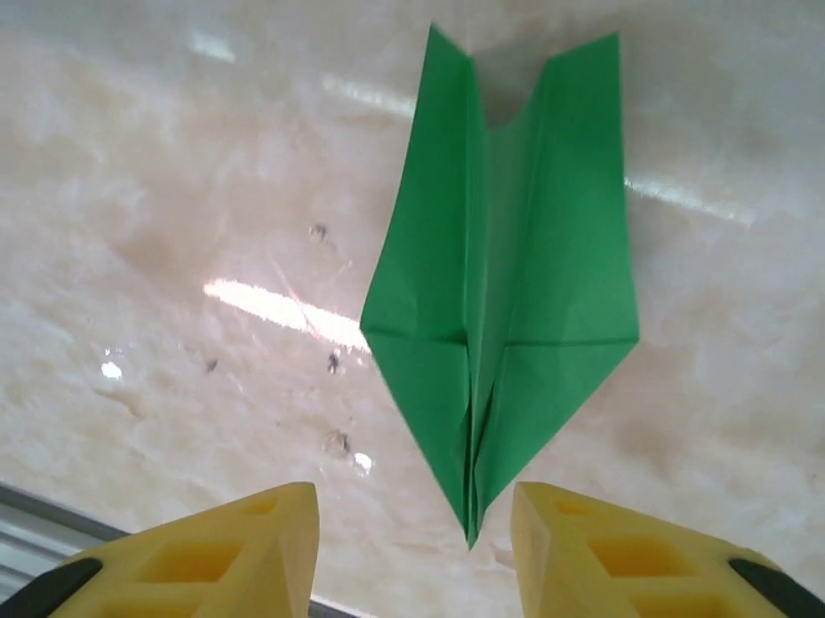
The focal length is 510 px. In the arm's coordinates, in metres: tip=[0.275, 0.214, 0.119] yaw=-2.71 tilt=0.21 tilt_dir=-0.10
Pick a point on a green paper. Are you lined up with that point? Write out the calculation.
Green paper: pixel (499, 318)
Going straight down, the gripper lands at: (458, 336)
Gap right in the picture ≈ 0.014 m
Gap up in the picture ≈ 0.001 m
Picture right, in the arm's axes = (cos(yaw), sin(yaw)) = (cos(-2.71), sin(-2.71)) = (-0.908, -0.418)
Picture up, in the arm's axes = (-sin(yaw), cos(yaw)) = (0.418, -0.908)
Move = gap right × picture right + gap up × picture up = 0.014 × (-0.908, -0.418) + 0.001 × (0.418, -0.908) = (-0.012, -0.007) m
Goal = tip + move = (0.275, 0.214) + (-0.012, -0.007) = (0.263, 0.207) m
Length of the move = √((-0.012)² + (-0.007)²) = 0.014 m
Lined up (within 0.02 m)? 0.014 < 0.02, so yes
